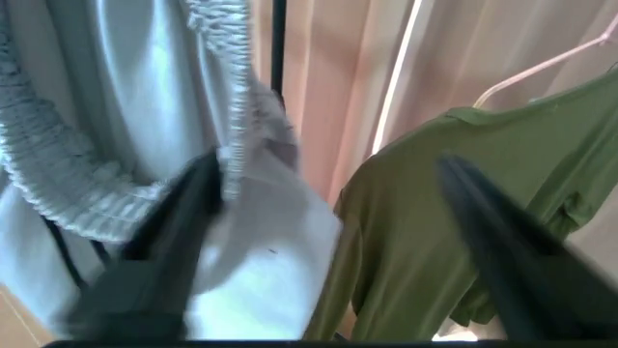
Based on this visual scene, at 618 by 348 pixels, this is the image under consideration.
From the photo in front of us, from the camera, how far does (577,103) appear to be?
0.964 feet

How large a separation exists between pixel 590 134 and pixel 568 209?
11.0 centimetres

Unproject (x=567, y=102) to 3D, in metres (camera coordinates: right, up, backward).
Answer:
(0.245, 0.068, -0.293)

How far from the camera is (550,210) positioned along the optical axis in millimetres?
371

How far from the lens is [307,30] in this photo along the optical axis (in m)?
0.61

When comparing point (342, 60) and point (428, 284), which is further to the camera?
point (342, 60)

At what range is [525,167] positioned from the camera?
33.3 centimetres

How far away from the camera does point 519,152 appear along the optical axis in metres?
0.32

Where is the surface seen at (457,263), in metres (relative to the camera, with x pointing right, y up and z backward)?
(0.200, -0.119, -0.420)

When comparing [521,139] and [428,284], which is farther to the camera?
[428,284]

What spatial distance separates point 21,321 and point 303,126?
115.4 cm

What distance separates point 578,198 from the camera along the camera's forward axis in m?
0.36

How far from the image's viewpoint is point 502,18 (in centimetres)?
46.0

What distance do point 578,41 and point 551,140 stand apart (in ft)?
0.77

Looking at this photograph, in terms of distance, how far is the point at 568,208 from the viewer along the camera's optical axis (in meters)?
0.38

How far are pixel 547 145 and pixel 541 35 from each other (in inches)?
9.29

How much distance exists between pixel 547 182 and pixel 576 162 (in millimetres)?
35

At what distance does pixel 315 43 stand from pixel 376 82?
0.14 meters

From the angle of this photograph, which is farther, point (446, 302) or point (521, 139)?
point (446, 302)

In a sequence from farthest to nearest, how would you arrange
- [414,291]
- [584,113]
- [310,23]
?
[310,23] > [414,291] > [584,113]

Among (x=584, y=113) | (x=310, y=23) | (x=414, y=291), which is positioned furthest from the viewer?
(x=310, y=23)

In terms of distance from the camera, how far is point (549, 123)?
0.999 ft

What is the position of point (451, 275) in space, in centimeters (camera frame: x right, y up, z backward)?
(19.9, -14.0, -43.5)
